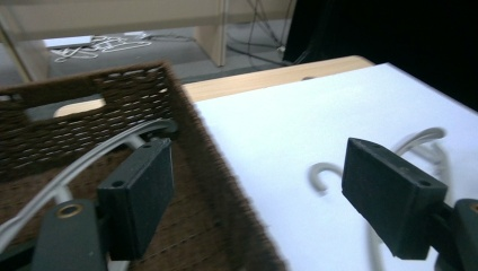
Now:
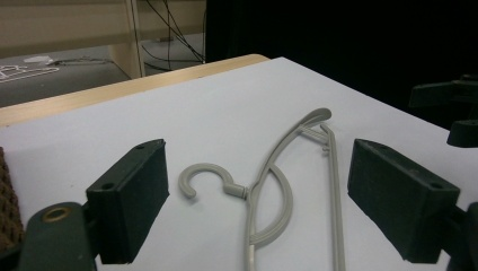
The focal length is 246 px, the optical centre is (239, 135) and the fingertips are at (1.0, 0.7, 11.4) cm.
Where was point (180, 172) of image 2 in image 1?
[308, 167]
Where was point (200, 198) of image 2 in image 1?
[328, 191]
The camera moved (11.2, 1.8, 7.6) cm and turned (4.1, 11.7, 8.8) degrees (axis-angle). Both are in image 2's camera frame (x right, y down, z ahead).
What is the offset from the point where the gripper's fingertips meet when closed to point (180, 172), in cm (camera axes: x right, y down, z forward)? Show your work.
Same point in image 1: (308, 167)
Lens distortion: small
Without the rotation = (308, 167) rotated by (-4.1, -11.7, -8.8) degrees = (262, 177)
Shift in x = 262 - 180 = 82 px
Pixels from centre = 262 - 239 = 23 px
Depth = (focal length * move right - pixels from centre * move ahead) / shift = (246 * 11.2 - 23 * 7.6) / 82 = (2755.2 - 174.8) / 82 = 2580.4 / 82 = 31.5 cm
Right of the camera = (x - centre x) * depth / focal length = (180 - 239) * 31.5 / 246 = -7.6 cm
Down from the camera = (y - centre y) * depth / focal length = (172 - 135) * 31.5 / 246 = 4.7 cm
Offset = (right, down, depth) - fingertips = (-7.6, 4.7, 31.5) - (1.0, 0.7, 11.4) = (-8.6, 4.0, 20.1) cm
Would closing now pinch that exact spot? no
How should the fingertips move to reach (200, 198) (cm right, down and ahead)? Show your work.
Same point in image 1: (328, 191)
Lens distortion: small
Without the rotation = (328, 191) rotated by (-4.1, -11.7, -8.8) degrees = (284, 196)
Shift in x = 284 - 200 = 84 px
Pixels from centre = 284 - 239 = 45 px
Depth = (focal length * move right - pixels from centre * move ahead) / shift = (246 * 11.2 - 45 * 7.6) / 84 = (2755.2 - 342) / 84 = 2413.2 / 84 = 28.7 cm
Right of the camera = (x - centre x) * depth / focal length = (200 - 239) * 28.7 / 246 = -4.5 cm
Down from the camera = (y - centre y) * depth / focal length = (198 - 135) * 28.7 / 246 = 7.3 cm
Offset = (right, down, depth) - fingertips = (-4.5, 7.3, 28.7) - (1.0, 0.7, 11.4) = (-5.5, 6.6, 17.3) cm
Would closing now pinch that exact spot? no
